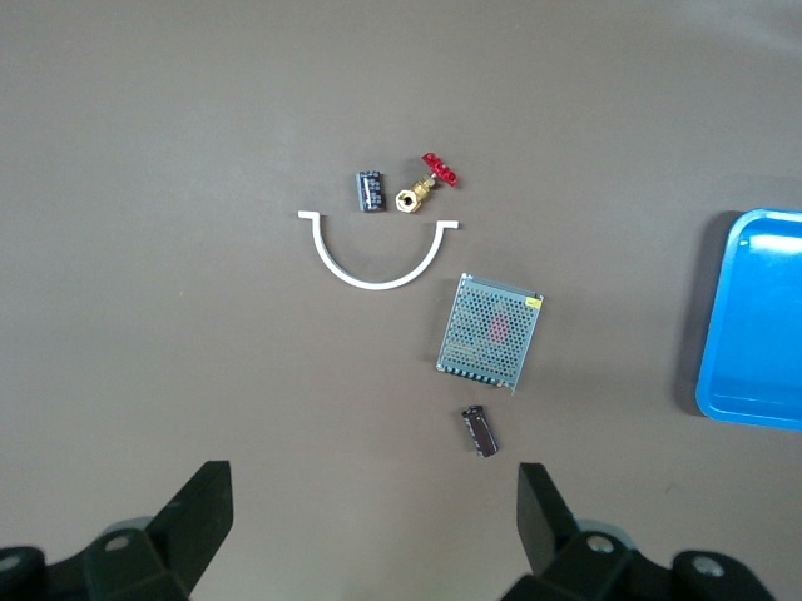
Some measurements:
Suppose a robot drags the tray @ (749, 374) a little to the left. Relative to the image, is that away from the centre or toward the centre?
toward the centre
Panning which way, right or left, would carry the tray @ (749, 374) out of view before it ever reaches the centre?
left
